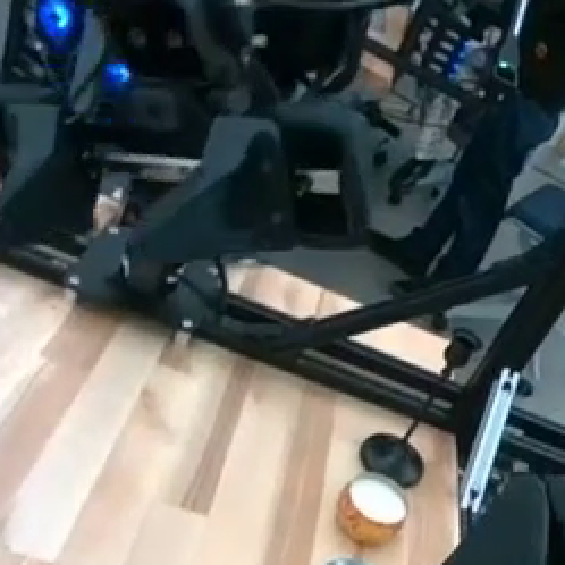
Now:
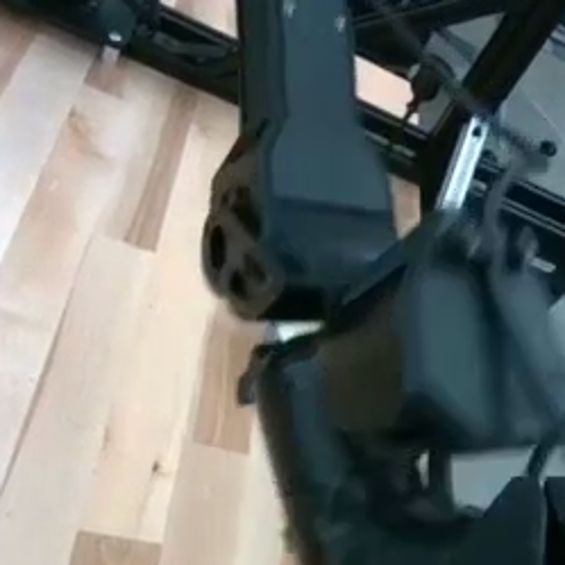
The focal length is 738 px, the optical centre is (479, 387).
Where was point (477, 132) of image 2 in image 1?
[508, 387]
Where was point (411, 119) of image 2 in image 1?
[447, 376]
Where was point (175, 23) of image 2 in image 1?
[240, 307]
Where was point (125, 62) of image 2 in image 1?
[195, 343]
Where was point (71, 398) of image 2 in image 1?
out of view
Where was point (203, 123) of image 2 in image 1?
[258, 391]
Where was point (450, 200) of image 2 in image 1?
[485, 449]
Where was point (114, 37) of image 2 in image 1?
[186, 323]
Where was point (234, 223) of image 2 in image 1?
moved
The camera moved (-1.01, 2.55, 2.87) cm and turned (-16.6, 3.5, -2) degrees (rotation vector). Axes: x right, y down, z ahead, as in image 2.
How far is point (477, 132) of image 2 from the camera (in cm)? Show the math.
In image 1: (508, 387)
Lens distortion: small
With the camera's turn undone = (508, 387) rotated by (16.6, -3.5, 2) degrees = (467, 167)
Parallax in y = 167 - 132 = 35 px
Pixels from centre = 167 - 387 = -220 px
Depth = (focal length × move down - pixels from centre × move ahead) / parallax = (738 × 2.55 - (-220) × 2.87) / 35 = (1881.9 - (-631.4)) / 35 = 2513.3 / 35 = 71.8 cm
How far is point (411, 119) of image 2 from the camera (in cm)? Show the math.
In image 1: (447, 376)
Lens distortion: small
With the camera's turn undone = (447, 376) rotated by (16.6, -3.5, 2) degrees = (403, 152)
Parallax in y = 152 - 119 = 33 px
Pixels from centre = 152 - 387 = -235 px
Depth = (focal length × move down - pixels from centre × move ahead) / parallax = (738 × 2.55 - (-235) × 2.87) / 33 = (1881.9 - (-674.45)) / 33 = 2556.35 / 33 = 77.5 cm
